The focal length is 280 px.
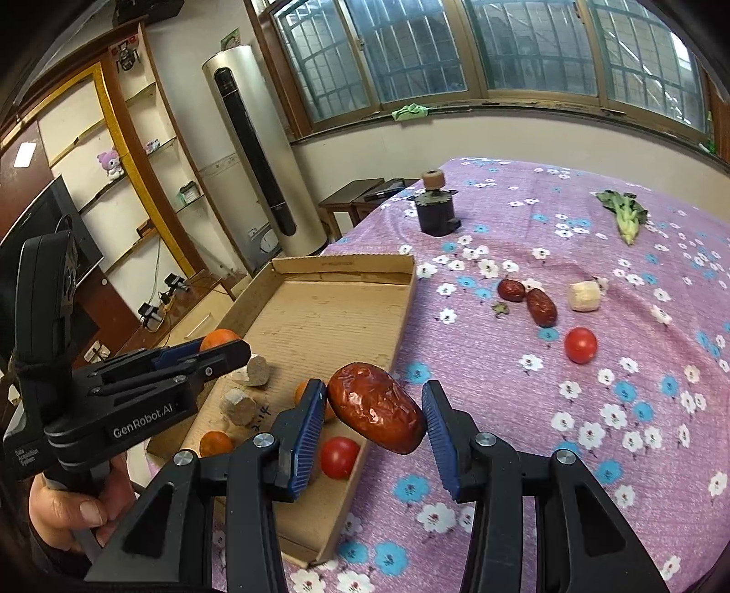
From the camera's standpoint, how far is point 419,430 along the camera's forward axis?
4.13 inches

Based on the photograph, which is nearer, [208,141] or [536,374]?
[536,374]

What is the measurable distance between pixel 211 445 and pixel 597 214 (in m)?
0.60

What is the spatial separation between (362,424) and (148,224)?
205.6 cm

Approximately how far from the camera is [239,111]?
4.128 feet

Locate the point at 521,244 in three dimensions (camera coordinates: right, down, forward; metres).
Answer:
(0.185, -0.087, 0.306)

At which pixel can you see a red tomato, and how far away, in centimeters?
(340, 457), 17.6 centimeters

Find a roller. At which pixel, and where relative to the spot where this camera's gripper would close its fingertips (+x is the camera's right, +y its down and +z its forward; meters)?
(436, 210), offset (0.089, -0.183, 0.242)

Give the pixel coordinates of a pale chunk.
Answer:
(584, 295)

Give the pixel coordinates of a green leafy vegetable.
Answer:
(628,215)

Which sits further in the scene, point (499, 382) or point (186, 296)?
point (186, 296)

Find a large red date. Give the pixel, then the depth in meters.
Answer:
[377, 407], 0.105 meters

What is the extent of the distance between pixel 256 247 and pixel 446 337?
2134mm

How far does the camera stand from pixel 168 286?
5.127ft

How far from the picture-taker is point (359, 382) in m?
0.11

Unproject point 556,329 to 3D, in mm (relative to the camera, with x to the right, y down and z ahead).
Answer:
(175, 14, 227)

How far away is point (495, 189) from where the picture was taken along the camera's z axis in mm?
473

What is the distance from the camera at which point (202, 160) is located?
1.48 metres

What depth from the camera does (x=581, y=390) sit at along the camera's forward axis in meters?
0.18

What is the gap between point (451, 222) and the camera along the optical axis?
379 millimetres

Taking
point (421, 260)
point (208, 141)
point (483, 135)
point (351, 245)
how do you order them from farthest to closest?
point (208, 141), point (483, 135), point (351, 245), point (421, 260)

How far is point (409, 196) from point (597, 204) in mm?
371
